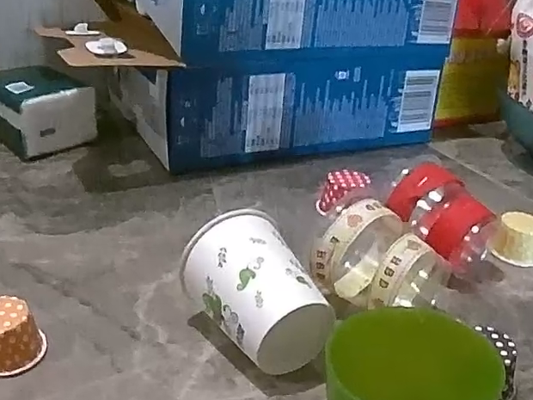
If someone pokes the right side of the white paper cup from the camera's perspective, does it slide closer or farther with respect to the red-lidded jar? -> farther
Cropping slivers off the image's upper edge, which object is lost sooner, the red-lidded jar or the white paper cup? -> the red-lidded jar
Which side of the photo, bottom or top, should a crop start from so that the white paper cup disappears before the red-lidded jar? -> bottom
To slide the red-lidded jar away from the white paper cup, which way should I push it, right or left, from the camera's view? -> right
